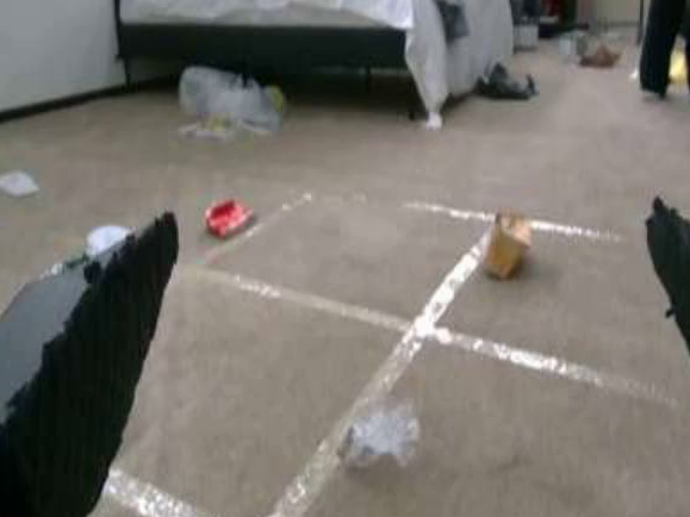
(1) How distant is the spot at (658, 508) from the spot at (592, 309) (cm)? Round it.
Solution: 48 cm
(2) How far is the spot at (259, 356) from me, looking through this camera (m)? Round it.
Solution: 1.09 m
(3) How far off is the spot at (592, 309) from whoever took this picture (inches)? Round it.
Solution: 47 in
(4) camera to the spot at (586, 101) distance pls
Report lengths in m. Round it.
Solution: 3.03 m
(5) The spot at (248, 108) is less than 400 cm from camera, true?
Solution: yes
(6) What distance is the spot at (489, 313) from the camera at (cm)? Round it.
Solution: 119 cm
